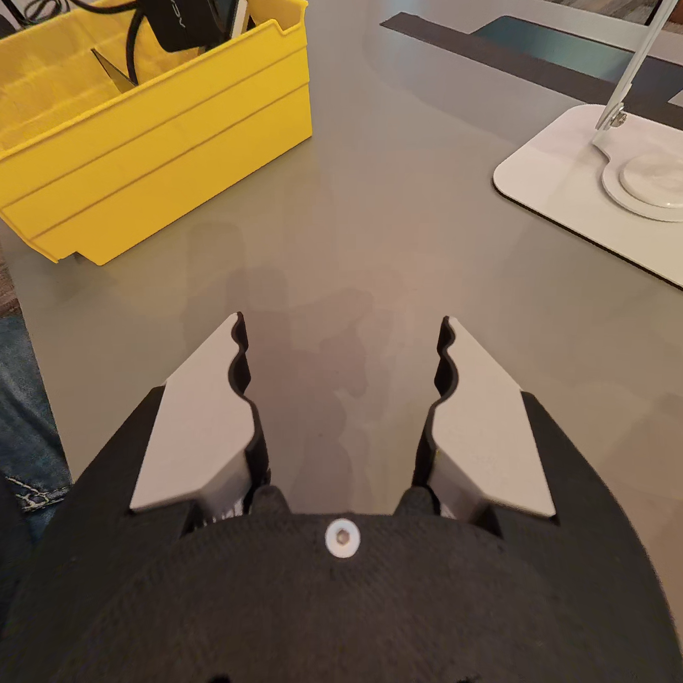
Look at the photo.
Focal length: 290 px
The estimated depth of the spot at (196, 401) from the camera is 3 in.
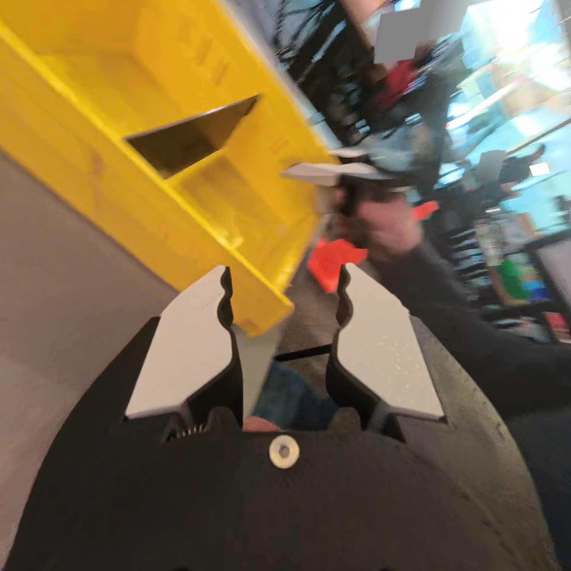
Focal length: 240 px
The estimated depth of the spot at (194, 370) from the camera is 3 in.
